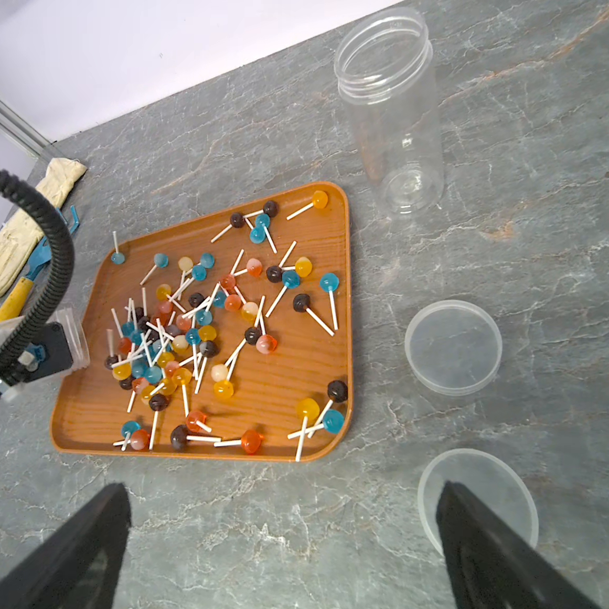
In the comparison of the orange tray at (292, 375) and the candies at (168, 338), the gripper's nearest is the orange tray.
